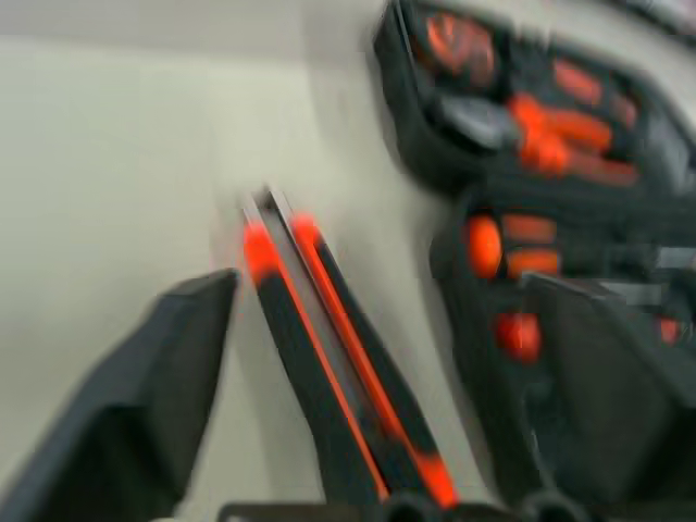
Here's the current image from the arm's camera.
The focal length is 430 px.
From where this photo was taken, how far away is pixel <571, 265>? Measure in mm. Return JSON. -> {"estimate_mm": 197}
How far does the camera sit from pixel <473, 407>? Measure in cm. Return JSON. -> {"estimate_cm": 16.3}
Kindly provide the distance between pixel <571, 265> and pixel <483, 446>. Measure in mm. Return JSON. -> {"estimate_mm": 94}
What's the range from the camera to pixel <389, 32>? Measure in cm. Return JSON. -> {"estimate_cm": 21.7}
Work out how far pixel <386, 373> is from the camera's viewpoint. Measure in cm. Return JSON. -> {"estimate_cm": 13.8}
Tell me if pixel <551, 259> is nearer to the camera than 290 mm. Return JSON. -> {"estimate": true}
